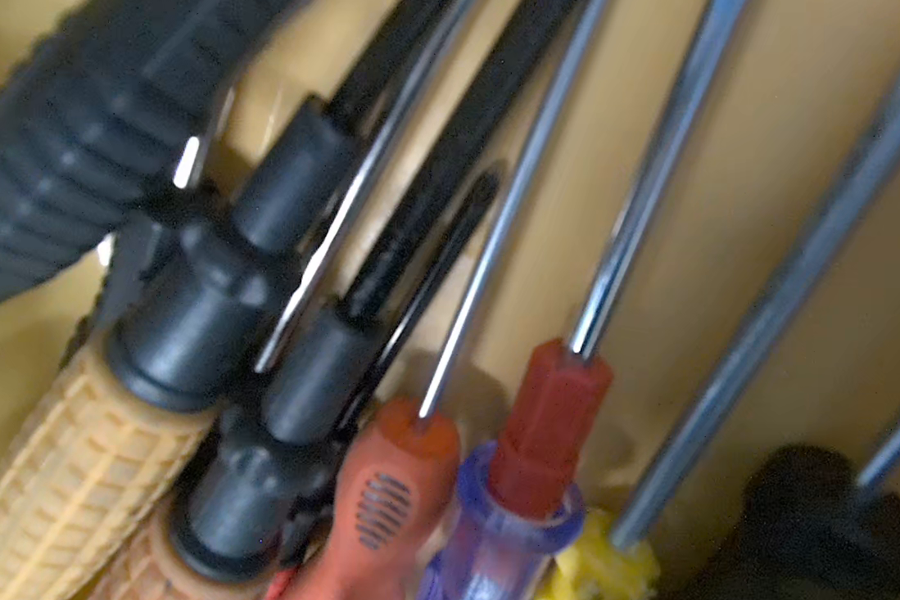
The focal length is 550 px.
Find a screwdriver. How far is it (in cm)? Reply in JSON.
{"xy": [108, 439], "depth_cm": 8.6}
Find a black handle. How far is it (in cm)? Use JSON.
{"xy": [87, 125], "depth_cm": 7.2}
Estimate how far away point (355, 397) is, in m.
0.104
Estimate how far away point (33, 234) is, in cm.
8.2
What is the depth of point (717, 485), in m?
0.102
